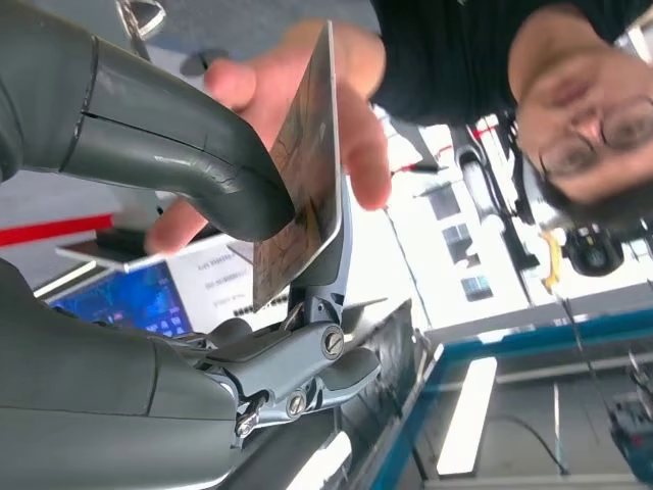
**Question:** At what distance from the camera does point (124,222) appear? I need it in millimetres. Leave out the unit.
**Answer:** 1319

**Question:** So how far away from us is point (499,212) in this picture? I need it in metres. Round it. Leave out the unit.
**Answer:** 1.94

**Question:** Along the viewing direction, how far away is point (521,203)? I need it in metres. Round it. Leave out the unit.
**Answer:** 1.94

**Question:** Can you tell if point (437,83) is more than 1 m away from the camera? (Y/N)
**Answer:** N

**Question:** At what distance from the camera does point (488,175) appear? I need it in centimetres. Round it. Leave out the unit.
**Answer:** 199

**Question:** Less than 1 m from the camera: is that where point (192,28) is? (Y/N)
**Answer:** N

